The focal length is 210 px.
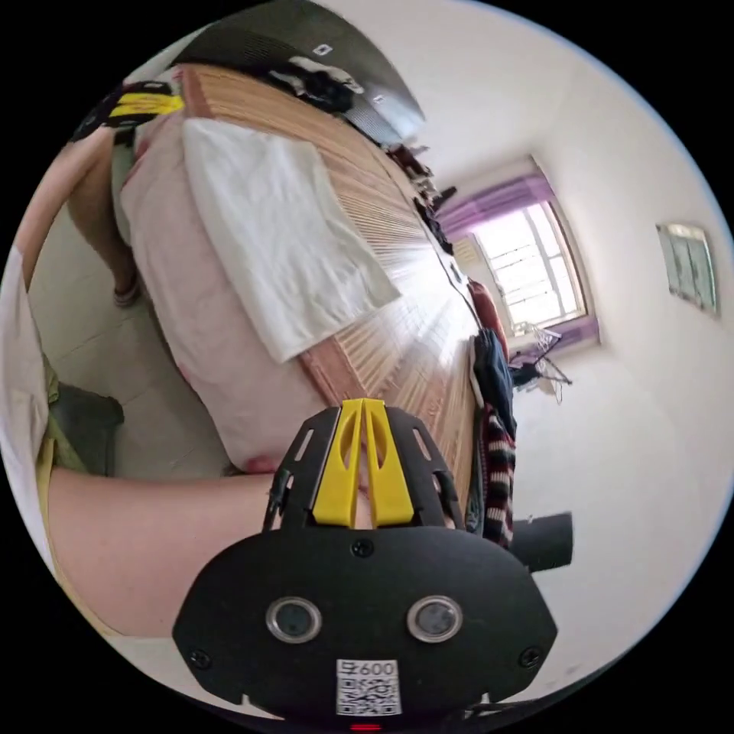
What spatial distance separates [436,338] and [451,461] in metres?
0.412

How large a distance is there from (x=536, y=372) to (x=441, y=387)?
342.9 cm

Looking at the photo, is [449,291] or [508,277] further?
[508,277]

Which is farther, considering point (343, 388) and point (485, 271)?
point (485, 271)

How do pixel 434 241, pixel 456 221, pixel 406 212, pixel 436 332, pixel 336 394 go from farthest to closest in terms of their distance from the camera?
pixel 456 221, pixel 434 241, pixel 406 212, pixel 436 332, pixel 336 394

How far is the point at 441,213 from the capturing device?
12.610 feet

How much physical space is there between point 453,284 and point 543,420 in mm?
3568

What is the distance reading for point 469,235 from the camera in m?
3.972

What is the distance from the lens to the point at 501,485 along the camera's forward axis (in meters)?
0.563

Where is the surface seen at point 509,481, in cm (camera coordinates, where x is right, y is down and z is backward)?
(47.9, 35.2, -58.2)

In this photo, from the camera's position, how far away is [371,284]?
0.477 meters

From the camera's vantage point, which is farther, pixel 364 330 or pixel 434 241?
pixel 434 241

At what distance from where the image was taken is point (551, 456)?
2640 millimetres

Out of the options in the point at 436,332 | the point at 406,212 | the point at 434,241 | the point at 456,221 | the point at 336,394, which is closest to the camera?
the point at 336,394

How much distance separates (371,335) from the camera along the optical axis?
0.428m

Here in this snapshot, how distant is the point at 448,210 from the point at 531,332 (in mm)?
3167

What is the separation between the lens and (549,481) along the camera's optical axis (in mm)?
2399

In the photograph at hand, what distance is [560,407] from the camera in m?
3.030

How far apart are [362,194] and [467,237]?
481.4cm

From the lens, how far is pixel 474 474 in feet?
1.937

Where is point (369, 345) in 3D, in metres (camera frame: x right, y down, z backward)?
(0.005, -0.061, -0.415)

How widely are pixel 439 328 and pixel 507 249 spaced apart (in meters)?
5.122

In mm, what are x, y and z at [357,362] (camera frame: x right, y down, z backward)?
(-17, -25, -376)
